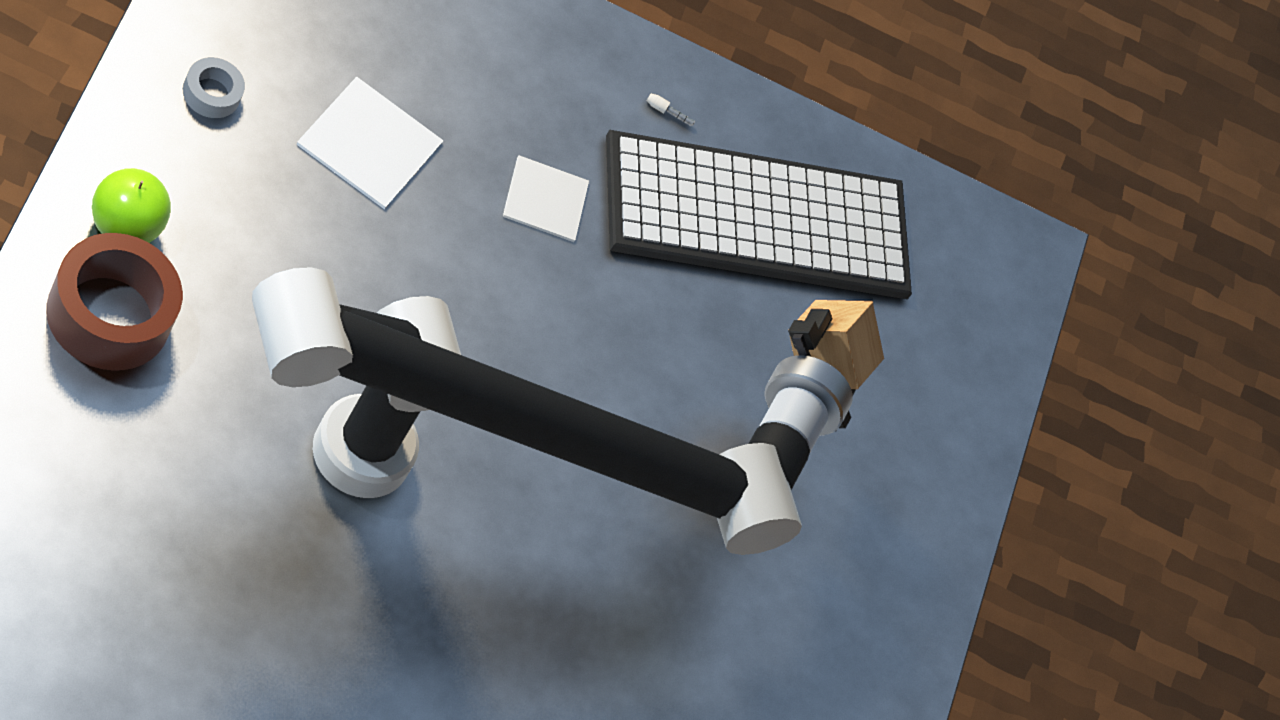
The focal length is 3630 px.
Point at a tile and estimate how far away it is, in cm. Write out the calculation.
Location: (546, 198)
Endpoints: (510, 186), (581, 211)
Span in the image = sqrt((581 - 510)^2 + (211 - 186)^2) = 75 px
Real span ≈ 7.0 cm
Depth = focal length * real span / span in the image = 3630 * 7.0 / 75 = 338.8 cm
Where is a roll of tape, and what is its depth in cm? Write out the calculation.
Location: (128, 269)
Endpoints: (85, 363), (142, 240)
Span in the image = sqrt((142 - 85)^2 + (363 - 240)^2) = 136 px
Real span ≈ 12.0 cm
Depth = focal length * real span / span in the image = 3630 * 12.0 / 136 = 320.3 cm
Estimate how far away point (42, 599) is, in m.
2.998
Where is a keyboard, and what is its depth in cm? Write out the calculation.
Location: (756, 215)
Endpoints: (608, 190), (906, 238)
Span in the image = sqrt((906 - 608)^2 + (238 - 190)^2) = 302 px
Real span ≈ 30.0 cm
Depth = focal length * real span / span in the image = 3630 * 30.0 / 302 = 360.6 cm
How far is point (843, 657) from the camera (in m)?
3.237
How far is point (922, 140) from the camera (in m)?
4.648
